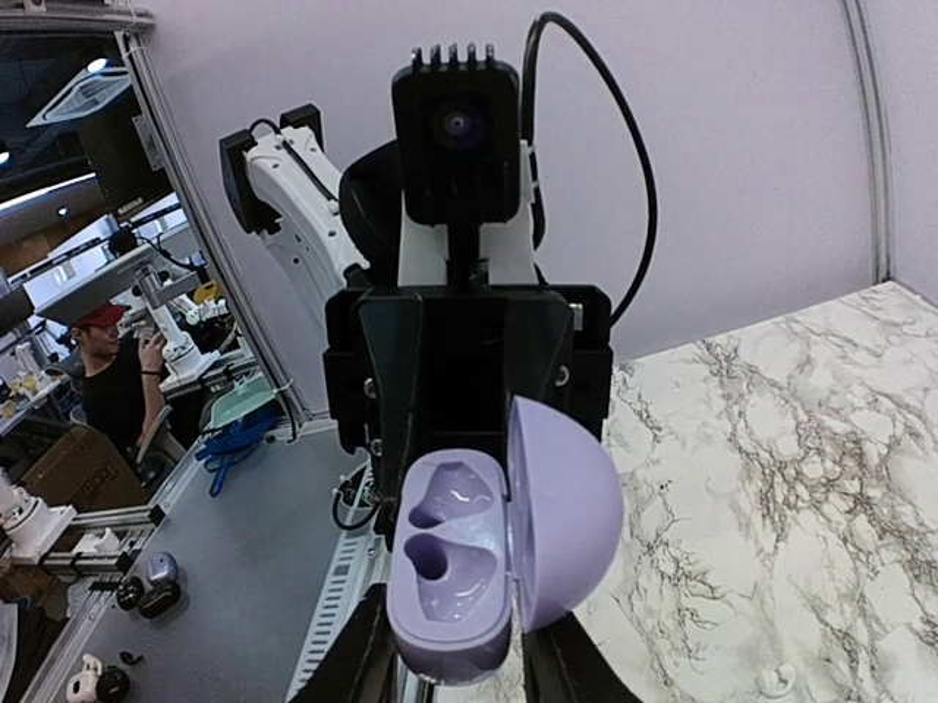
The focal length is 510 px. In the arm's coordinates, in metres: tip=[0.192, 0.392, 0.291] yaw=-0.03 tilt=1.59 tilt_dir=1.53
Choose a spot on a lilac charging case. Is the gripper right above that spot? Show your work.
Lilac charging case: pixel (471, 545)
Where the gripper would land: (461, 604)
Error right in the image ≈ 0.009 m
Error up in the image ≈ -0.007 m (measured in the arm's xy plane; from this camera angle, the point appears above the landing spot)
Image right, in the arm's axes = (cos(yaw), sin(yaw)) = (cos(-0.03), sin(-0.03)) = (1.000, -0.030)
Image up, in the arm's axes = (-sin(yaw), cos(yaw)) = (0.030, 1.000)
Move = error right × image right + error up × image up = 0.009 × (1.000, -0.030) + (-0.007) × (0.030, 1.000) = (0.009, -0.007) m
Goal = tip + move = (0.192, 0.392) + (0.009, -0.007) = (0.201, 0.385) m
Length of the move = √(0.009² + (-0.007)²) = 0.011 m
Lined up (within 0.02 m)? 0.011 < 0.02, so yes
